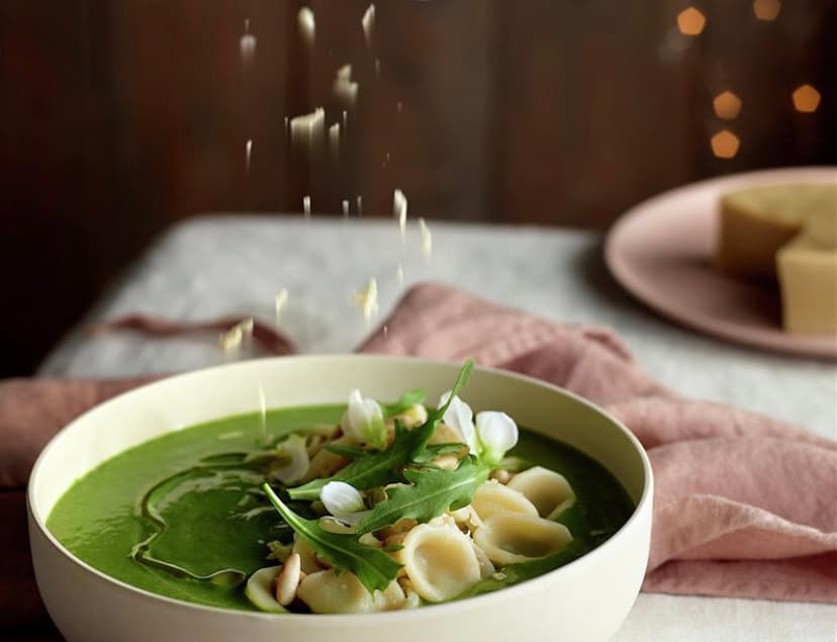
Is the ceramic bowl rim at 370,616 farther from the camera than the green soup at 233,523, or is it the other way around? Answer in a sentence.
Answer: In this photo, of the ceramic bowl rim at 370,616 and the green soup at 233,523, the more distant one is the green soup.
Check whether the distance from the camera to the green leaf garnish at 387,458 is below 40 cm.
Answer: No
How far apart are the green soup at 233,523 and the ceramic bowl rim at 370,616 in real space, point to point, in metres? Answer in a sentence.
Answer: The Euclidean distance from the green soup at 233,523 to the ceramic bowl rim at 370,616 measures 0.093 m.
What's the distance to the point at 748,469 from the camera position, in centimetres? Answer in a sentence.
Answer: The camera sees the point at 748,469 at a depth of 65.4 cm.
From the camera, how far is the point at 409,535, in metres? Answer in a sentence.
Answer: The distance from the camera to the point at 409,535 is 0.533 m.
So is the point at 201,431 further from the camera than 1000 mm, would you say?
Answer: No
